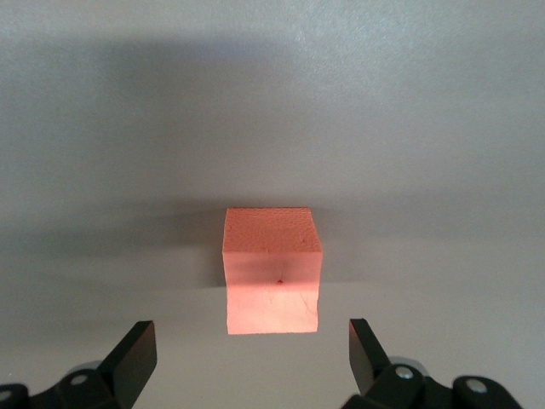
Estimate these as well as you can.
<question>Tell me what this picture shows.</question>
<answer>A reddish-orange block sits on a plain grey surface, with two black gripper fingers reaching in from the bottom corners.</answer>
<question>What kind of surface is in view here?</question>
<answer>It's a plain, smooth grey surface with soft shadows across it.</answer>
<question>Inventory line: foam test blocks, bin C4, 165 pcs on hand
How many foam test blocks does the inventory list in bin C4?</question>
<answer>165 pcs</answer>
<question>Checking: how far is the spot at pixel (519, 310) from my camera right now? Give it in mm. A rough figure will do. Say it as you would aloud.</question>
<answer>Two hundred ninety-one millimetres.</answer>
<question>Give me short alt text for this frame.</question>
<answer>Gripper approaching a salmon-coloured block</answer>
